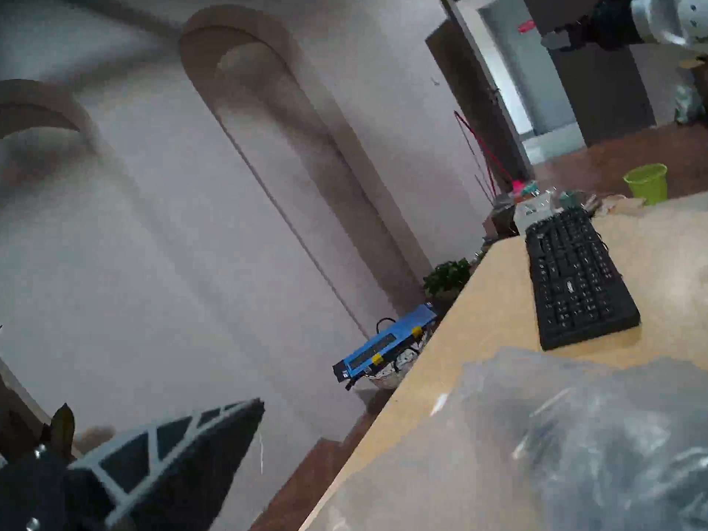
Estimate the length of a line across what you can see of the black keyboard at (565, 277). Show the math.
True span ≈ 12.9 cm
Edges: (533, 286), (613, 264)
Apparent span = sqrt((613 - 533)^2 + (286 - 264)^2) = 83 px
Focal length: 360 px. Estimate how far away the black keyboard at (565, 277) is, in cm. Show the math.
Distance from the camera = focal length * true span / apparent span = 360 * 12.9 / 83 = 56.0 cm
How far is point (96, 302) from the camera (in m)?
1.307
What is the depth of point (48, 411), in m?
1.129
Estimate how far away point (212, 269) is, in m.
1.485
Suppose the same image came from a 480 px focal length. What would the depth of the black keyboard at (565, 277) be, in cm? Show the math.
Distance from the camera = focal length * true span / apparent span = 480 * 12.9 / 83 = 74.6 cm
